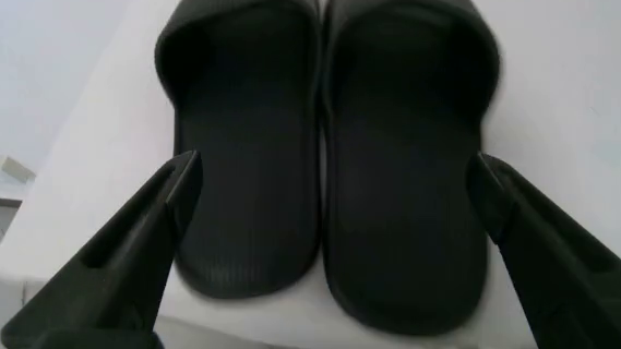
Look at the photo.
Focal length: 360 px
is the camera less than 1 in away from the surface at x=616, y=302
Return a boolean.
false

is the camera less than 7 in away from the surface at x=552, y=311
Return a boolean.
true

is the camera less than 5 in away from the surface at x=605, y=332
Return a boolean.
true

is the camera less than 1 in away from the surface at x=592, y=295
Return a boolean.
false

